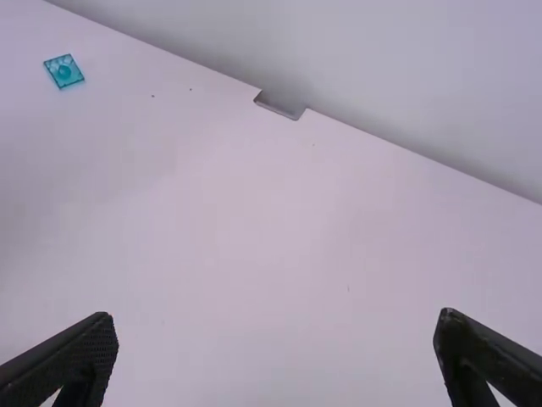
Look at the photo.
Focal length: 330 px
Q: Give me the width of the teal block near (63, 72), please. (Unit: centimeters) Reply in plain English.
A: 3.3 cm
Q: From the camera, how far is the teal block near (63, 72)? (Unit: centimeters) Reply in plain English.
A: Its depth is about 40.4 cm.
